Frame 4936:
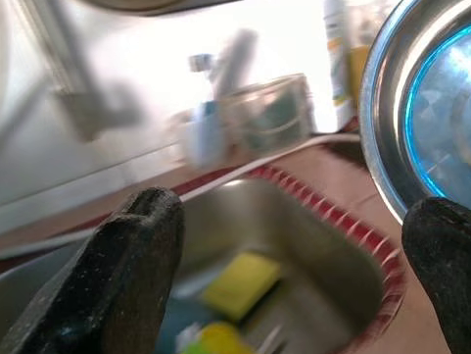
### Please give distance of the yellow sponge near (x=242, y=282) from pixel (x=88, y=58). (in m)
0.351m

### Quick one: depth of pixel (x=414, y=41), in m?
0.160m

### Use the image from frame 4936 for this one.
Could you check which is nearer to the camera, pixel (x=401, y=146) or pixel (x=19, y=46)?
pixel (x=401, y=146)

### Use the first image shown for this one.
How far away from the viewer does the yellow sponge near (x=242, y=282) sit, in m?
0.534m

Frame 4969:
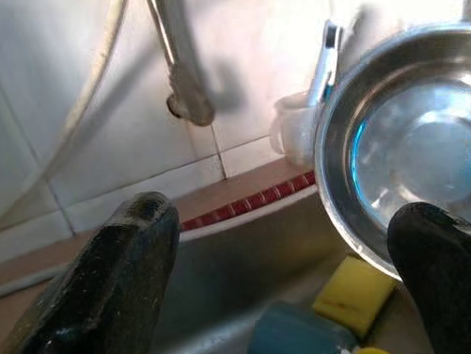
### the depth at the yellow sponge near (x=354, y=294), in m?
0.435m

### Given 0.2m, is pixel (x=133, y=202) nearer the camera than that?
yes

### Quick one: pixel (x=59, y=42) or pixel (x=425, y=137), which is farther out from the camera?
pixel (x=59, y=42)

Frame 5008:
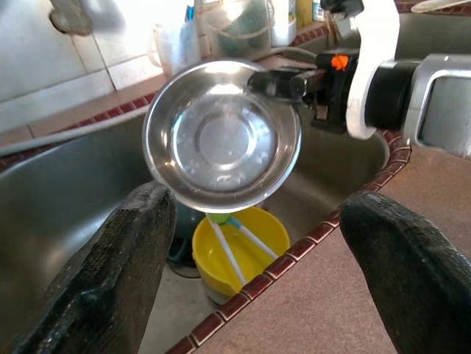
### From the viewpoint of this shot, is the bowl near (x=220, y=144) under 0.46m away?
yes

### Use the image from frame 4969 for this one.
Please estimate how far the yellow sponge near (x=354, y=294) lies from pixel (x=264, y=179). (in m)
0.173m

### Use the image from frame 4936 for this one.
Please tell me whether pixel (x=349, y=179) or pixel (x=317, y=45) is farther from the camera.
pixel (x=317, y=45)

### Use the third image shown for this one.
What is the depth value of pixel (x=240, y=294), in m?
0.179m

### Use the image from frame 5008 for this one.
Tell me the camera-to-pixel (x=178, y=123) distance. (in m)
0.289m

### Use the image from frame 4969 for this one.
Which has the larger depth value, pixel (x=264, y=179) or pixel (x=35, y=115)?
pixel (x=264, y=179)

